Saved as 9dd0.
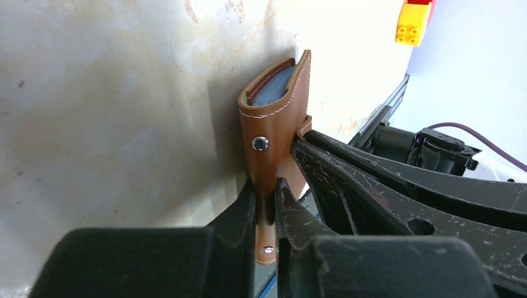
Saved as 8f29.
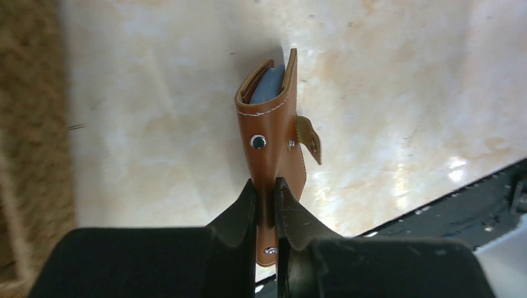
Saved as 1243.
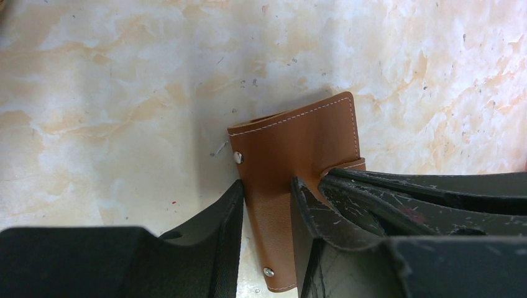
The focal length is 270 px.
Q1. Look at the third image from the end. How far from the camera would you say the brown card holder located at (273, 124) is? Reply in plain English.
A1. Approximately 0.108 m.

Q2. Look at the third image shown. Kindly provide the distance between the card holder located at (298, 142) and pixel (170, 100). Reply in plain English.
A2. The distance is about 0.069 m.

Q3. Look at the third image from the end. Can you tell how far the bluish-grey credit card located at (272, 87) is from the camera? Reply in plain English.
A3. Somewhere near 0.127 m.

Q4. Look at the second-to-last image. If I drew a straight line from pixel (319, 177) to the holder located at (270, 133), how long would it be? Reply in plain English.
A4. Best guess: 0.125 m.

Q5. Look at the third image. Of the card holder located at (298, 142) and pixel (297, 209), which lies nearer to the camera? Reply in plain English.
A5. Pixel (297, 209), it seems.

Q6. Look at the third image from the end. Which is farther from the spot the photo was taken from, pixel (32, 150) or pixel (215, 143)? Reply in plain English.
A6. Pixel (215, 143) is the farther one.

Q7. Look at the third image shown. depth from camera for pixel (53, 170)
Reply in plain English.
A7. About 0.113 m.

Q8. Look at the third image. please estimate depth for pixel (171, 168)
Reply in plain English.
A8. Approximately 0.135 m.

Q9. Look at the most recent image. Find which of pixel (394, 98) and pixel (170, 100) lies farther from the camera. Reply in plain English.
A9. Pixel (394, 98), I'd say.

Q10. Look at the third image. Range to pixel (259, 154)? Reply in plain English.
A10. The camera is 0.139 m from pixel (259, 154).

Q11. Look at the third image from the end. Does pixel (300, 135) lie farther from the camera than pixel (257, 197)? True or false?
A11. true

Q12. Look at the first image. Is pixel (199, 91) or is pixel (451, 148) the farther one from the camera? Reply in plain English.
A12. Pixel (451, 148), it's more distant.

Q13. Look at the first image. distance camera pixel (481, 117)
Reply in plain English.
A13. Estimated at 0.621 m.

